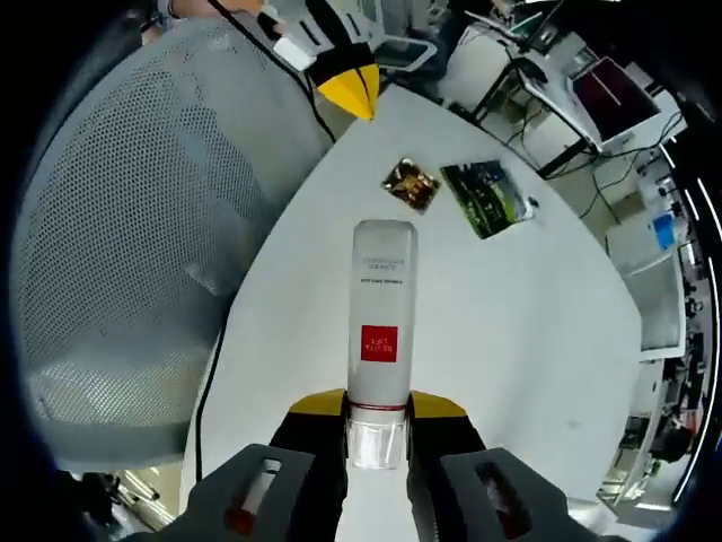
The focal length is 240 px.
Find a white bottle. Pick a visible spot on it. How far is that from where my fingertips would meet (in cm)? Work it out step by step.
Where the fingertips would meet: at (396, 381), depth ≈ 12.8 cm
White bottle: at (385, 243), depth ≈ 9.7 cm
Ahead = object depth - fingertip depth = 9.7 - 12.8 = -3.1 cm
Right of the fingertips ≈ -0.8 cm
Down from the fingertips ≈ -7.2 cm
Straight-line distance = √(ahead² + right² + down²) = √((-3.1)² + (-0.8)² + (-7.2)²) = 7.9 cm
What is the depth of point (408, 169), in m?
0.282
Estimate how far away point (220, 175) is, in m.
0.156
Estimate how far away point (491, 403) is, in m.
0.248
